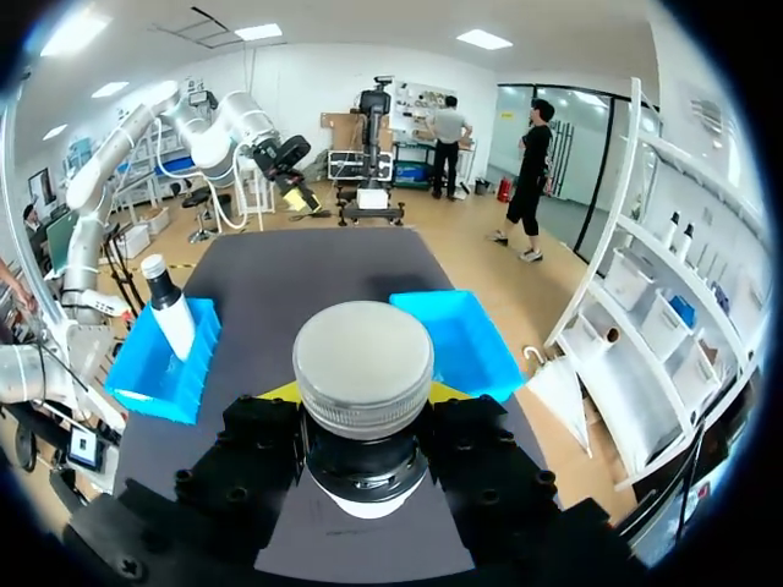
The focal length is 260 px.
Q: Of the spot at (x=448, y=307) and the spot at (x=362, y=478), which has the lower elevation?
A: The spot at (x=448, y=307).
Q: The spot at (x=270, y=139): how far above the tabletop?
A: 0.317 m.
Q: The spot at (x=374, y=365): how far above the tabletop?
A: 0.300 m.
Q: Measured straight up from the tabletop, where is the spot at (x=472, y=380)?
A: 0.000 m.
